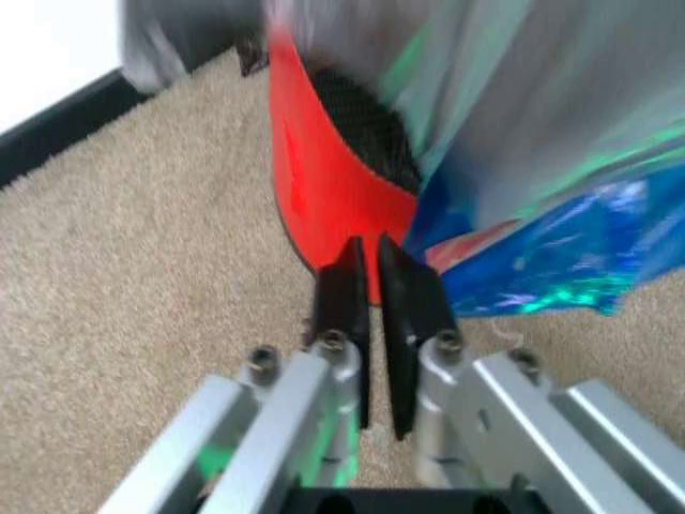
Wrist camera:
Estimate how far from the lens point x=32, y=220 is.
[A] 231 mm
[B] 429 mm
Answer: [B] 429 mm
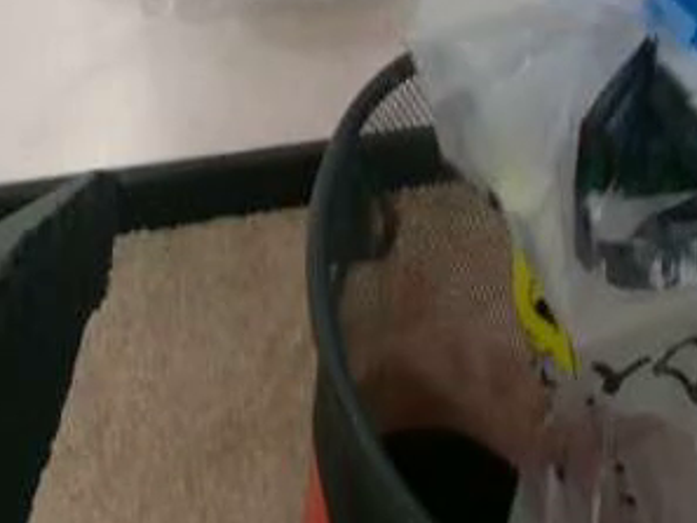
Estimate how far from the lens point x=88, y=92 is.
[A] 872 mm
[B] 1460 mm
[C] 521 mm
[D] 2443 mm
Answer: [C] 521 mm
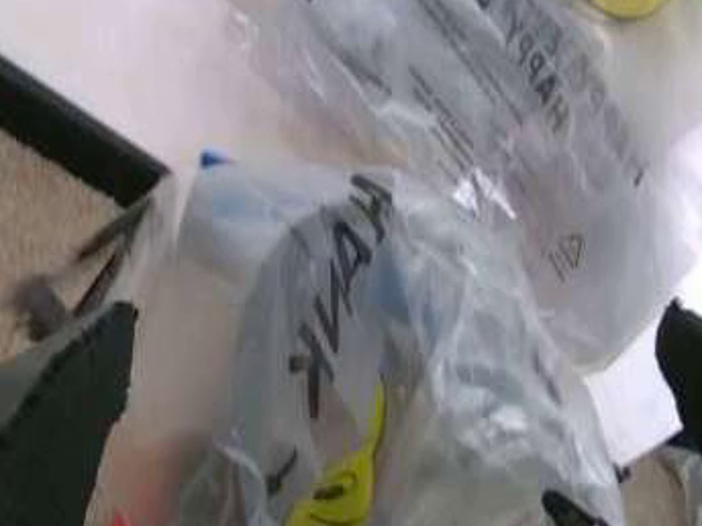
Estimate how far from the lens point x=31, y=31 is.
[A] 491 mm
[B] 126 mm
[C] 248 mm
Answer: [A] 491 mm
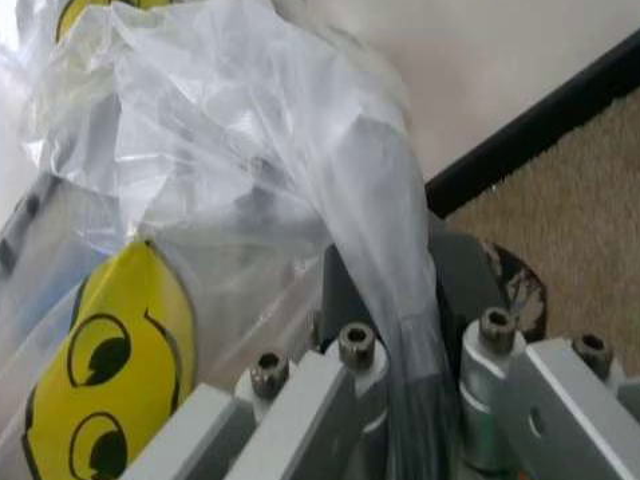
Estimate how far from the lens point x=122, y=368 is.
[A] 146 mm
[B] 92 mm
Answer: [A] 146 mm
